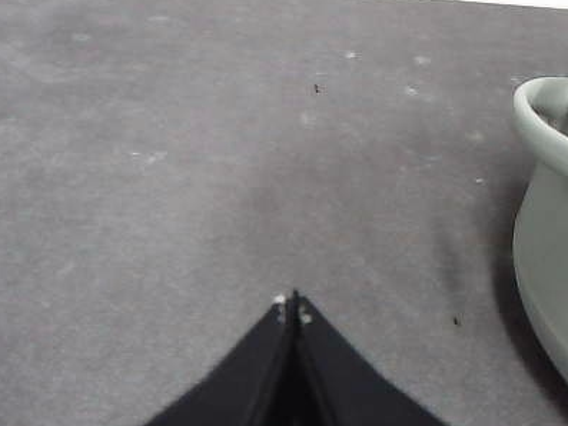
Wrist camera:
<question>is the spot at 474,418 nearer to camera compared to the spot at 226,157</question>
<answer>yes</answer>
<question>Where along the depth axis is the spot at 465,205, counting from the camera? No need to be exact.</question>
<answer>~0.39 m</answer>
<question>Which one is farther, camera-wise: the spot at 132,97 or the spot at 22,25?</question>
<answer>the spot at 22,25</answer>
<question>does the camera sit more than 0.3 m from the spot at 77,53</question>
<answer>yes</answer>
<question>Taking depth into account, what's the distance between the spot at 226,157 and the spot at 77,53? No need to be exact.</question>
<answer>~0.21 m</answer>
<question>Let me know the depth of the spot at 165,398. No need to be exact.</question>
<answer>~0.26 m</answer>
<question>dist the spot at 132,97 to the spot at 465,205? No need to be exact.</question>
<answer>~0.25 m</answer>
